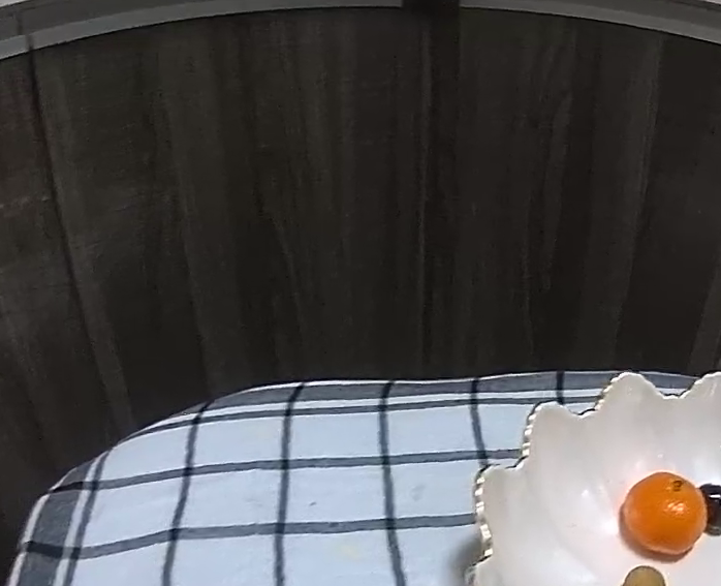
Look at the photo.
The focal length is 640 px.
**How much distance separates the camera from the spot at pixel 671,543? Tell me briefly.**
Around 280 millimetres.

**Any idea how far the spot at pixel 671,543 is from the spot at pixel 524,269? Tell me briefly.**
461 millimetres

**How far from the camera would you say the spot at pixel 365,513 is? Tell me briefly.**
Somewhere near 337 millimetres.

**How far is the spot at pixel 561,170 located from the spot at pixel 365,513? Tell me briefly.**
Roughly 445 millimetres in a straight line.

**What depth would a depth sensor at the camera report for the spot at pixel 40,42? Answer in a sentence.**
I'd estimate 394 millimetres.

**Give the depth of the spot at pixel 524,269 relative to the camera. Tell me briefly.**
About 714 millimetres from the camera.

